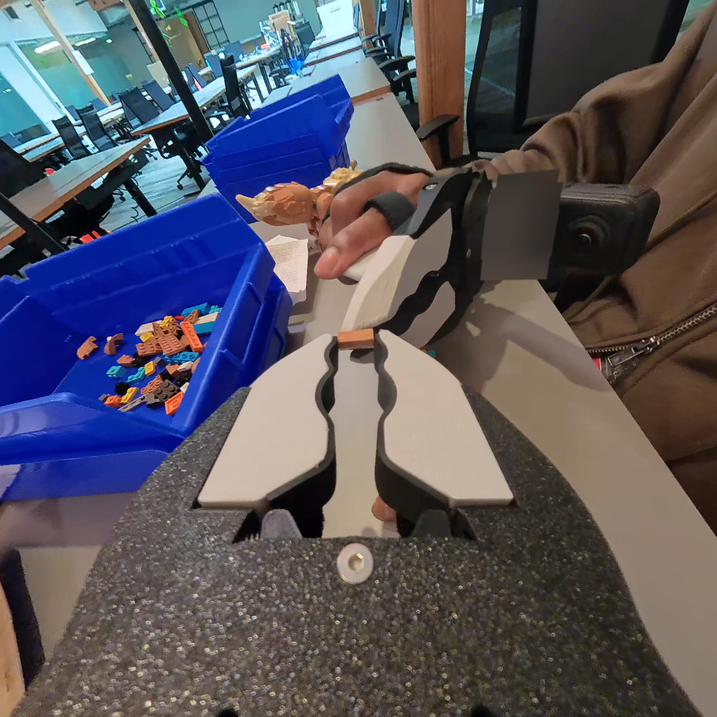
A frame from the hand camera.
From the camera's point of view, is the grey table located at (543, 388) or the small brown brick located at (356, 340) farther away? the grey table
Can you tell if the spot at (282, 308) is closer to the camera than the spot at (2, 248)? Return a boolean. true
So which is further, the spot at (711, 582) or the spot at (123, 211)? the spot at (123, 211)
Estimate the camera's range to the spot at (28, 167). roughly 225.8cm
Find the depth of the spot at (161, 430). roughly 15.5cm
